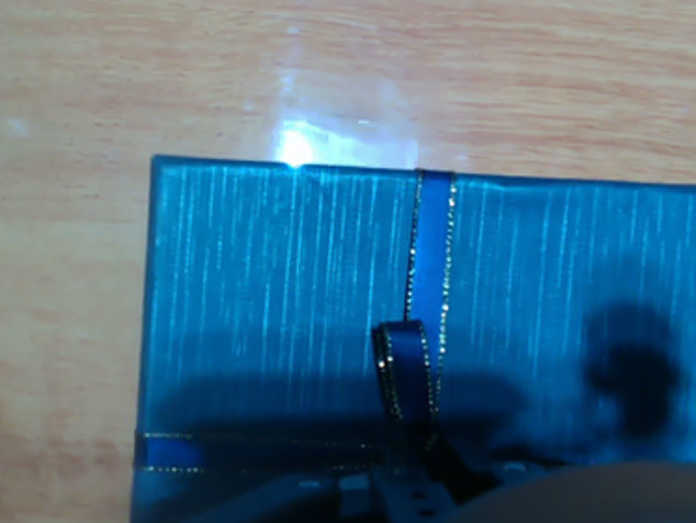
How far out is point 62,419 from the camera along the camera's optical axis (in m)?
0.31

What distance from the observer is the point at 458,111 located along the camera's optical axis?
1.078 ft

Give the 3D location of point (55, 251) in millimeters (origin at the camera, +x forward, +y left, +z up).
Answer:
(313, 111, 4)

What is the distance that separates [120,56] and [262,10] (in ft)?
0.19

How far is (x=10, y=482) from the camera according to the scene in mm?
310

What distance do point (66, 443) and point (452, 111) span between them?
194mm

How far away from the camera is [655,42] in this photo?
0.34 meters

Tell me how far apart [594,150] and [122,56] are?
18.4 cm

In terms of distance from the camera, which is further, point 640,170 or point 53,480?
point 640,170

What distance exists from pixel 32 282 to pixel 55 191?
0.117 ft

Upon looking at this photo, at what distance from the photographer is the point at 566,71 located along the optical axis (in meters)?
0.33

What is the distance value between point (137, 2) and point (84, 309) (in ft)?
0.39

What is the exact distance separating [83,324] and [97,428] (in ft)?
0.13

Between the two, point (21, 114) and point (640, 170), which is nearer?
point (21, 114)

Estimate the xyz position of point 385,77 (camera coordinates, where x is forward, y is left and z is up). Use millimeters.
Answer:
(326, -14, 71)

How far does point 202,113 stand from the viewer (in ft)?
1.05

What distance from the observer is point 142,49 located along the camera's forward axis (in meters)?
0.32

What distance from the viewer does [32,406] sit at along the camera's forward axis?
0.31 m

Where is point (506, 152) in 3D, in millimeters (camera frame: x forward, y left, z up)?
(330, -61, 42)

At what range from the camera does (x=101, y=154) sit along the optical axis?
1.035 ft
